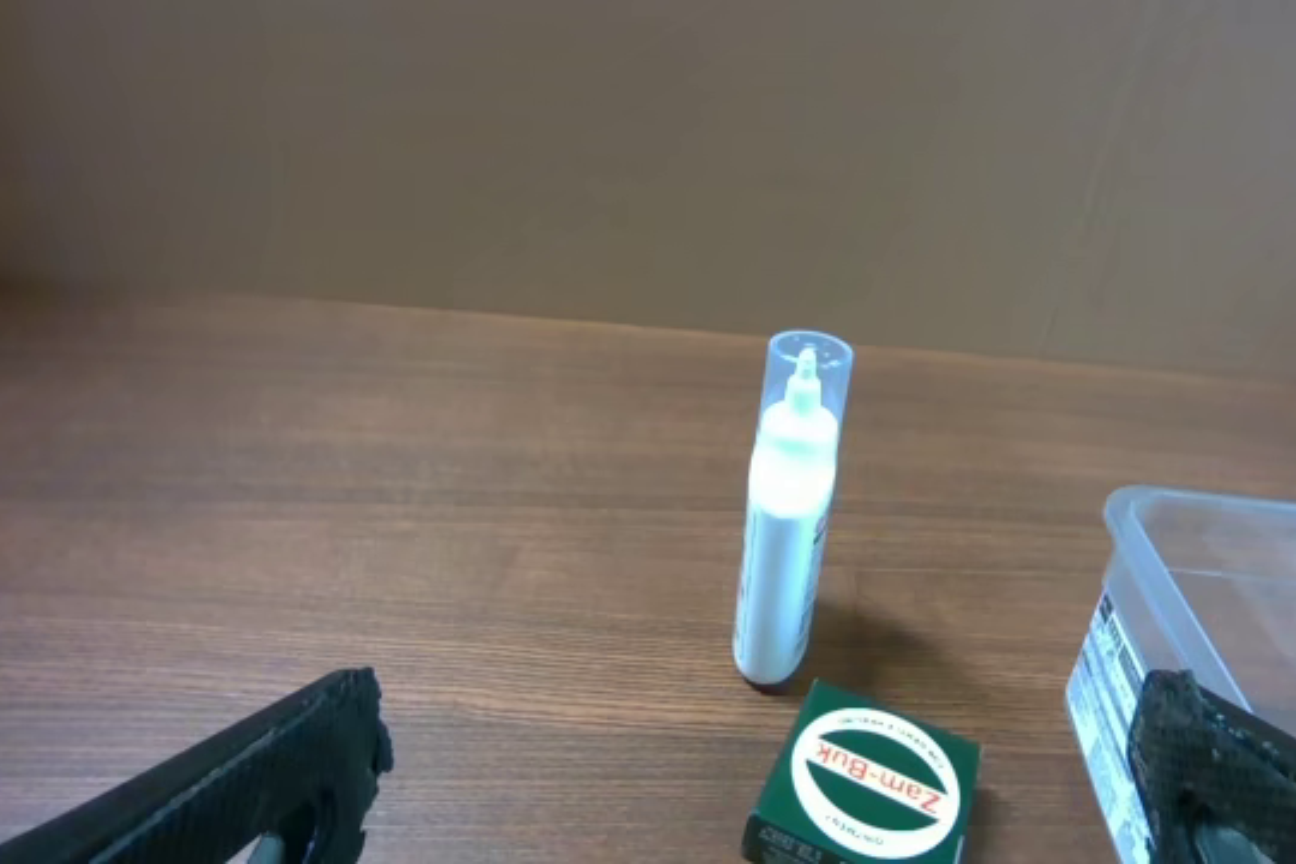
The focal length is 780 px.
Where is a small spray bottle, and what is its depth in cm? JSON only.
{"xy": [805, 382], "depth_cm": 27.1}
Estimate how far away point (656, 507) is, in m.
0.42
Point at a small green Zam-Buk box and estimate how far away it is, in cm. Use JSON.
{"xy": [870, 783], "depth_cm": 25.6}
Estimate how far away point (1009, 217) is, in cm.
58.9
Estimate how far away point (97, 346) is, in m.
0.51
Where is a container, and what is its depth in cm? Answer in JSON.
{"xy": [1270, 596], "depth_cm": 30.8}
